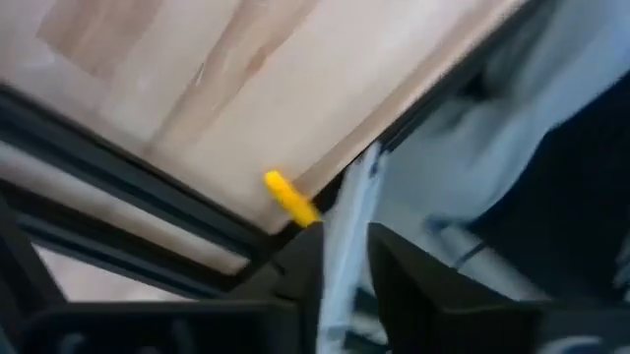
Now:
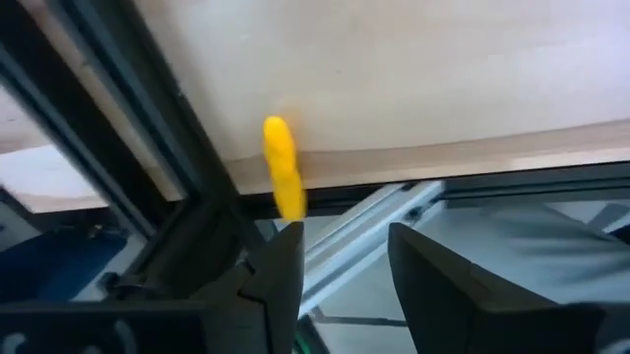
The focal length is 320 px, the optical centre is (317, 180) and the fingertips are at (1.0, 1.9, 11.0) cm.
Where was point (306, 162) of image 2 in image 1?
[299, 185]
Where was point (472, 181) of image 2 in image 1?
[390, 130]
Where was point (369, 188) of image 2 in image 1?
[340, 176]
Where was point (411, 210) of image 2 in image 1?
[371, 170]
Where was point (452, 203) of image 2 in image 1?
[391, 147]
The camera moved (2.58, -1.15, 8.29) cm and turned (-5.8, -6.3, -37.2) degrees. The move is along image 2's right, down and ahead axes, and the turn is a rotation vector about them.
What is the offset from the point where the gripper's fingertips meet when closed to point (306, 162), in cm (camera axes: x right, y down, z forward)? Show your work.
Same point in image 1: (299, 185)
Lens distortion: small
Corrected for the turn = (299, 185) rotated by (5.8, 6.3, 37.2) degrees = (343, 154)
Parallax in x = 343 - 306 = 37 px
Pixels from centre = 343 - 317 = 26 px
Depth = (focal length × move right - pixels from centre × move ahead) / parallax = (320 × 2.58 - 26 × 8.29) / 37 = (825.6 - 215.54) / 37 = 610.06 / 37 = 16.5 cm
Right of the camera = (x - centre x) × depth / focal length = (306 - 317) × 16.5 / 320 = -0.6 cm
Down from the camera = (y - centre y) × depth / focal length = (162 - 180) × 16.5 / 320 = -0.9 cm
From the fingertips = (right, down, depth) - fingertips = (-0.6, -0.9, 16.5) - (1.0, 1.9, 11.0) = (-1.6, -2.8, 5.5) cm
Between the fingers? no
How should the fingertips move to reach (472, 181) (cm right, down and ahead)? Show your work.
Same point in image 1: (390, 130)
Lens distortion: small, but there's too little parallax to triangulate reliably
Depth ≈ 15.2 cm
Right of the camera = (x - centre x) × depth / focal length = (472 - 317) × 15.2 / 320 = 7.4 cm
Down from the camera = (y - centre y) × depth / focal length = (181 - 180) × 15.2 / 320 = 0.0 cm
From the fingertips = (right, down, depth) - fingertips = (7.4, 0.0, 15.2) - (1.0, 1.9, 11.0) = (6.4, -1.9, 4.2) cm
Between the fingers? no
